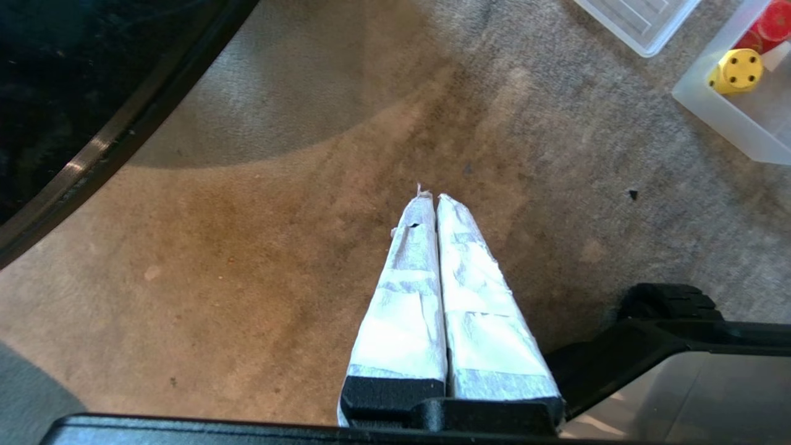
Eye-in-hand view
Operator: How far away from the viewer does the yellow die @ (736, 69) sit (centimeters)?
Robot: about 49 cm
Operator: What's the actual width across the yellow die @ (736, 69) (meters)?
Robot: about 0.05 m
